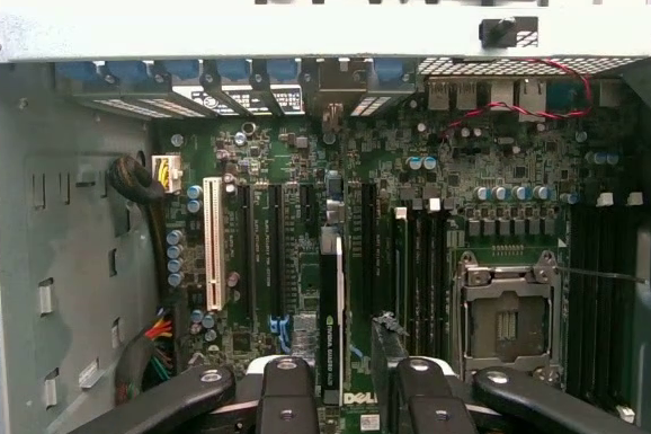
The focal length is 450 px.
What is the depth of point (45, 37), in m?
0.14
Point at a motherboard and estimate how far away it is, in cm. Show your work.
Location: (417, 220)
Edges: (177, 290), (573, 247)
Apparent span = sqrt((573 - 177)^2 + (290 - 247)^2) = 398 px
Physical span: about 27.1 cm
Distance from the camera = focal length * physical span / apparent span = 450 * 27.1 / 398 = 30.6 cm
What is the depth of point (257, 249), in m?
0.30
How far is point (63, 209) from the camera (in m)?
0.19
